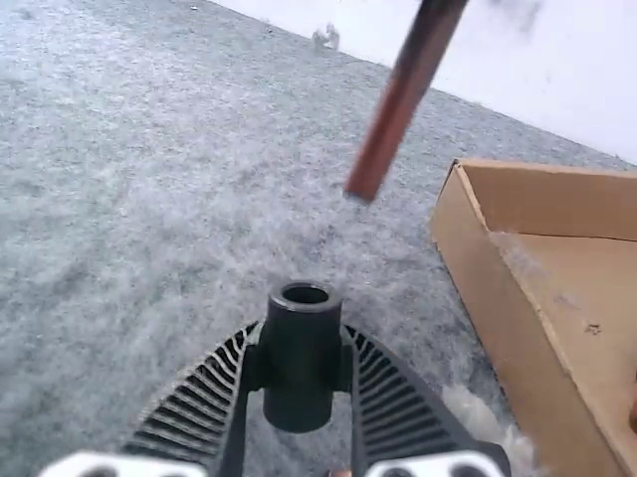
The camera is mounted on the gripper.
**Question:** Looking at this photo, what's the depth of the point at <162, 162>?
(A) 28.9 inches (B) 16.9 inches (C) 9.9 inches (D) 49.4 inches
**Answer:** C

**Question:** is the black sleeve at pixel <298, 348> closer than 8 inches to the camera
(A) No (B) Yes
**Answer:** B

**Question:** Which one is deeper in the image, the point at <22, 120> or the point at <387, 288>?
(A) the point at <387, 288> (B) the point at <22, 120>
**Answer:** B

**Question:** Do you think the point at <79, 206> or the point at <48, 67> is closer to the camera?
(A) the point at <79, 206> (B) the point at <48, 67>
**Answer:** A

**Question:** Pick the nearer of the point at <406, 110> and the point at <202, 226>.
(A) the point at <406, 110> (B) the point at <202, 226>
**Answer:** A

